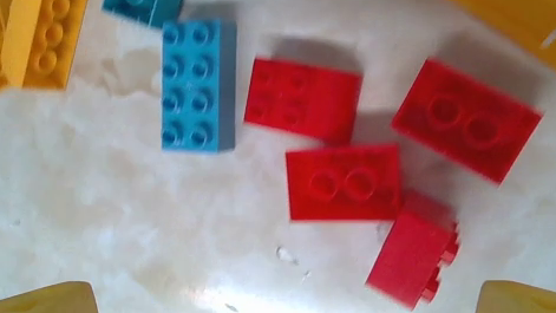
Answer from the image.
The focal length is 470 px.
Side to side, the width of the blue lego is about 1.4 inches.
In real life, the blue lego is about 2.4 inches long.
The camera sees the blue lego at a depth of 8.8 inches.
